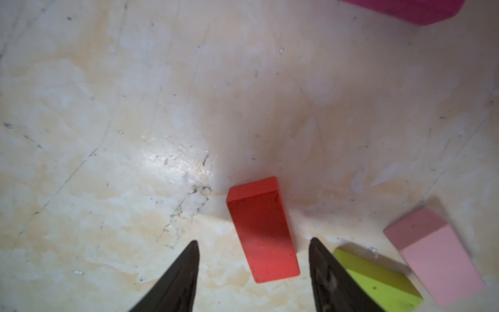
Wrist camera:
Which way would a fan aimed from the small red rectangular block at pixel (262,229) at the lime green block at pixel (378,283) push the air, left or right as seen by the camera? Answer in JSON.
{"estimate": "right"}
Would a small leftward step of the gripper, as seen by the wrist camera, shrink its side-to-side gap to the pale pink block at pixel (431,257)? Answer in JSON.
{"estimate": "no"}
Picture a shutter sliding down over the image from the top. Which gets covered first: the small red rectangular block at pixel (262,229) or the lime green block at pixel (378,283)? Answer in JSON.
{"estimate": "the small red rectangular block"}
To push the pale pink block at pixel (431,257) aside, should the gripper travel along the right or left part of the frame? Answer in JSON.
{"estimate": "right"}
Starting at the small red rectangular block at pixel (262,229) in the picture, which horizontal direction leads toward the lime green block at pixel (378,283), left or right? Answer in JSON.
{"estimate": "right"}
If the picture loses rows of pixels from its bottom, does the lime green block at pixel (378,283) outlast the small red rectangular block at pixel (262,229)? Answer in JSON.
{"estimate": "no"}
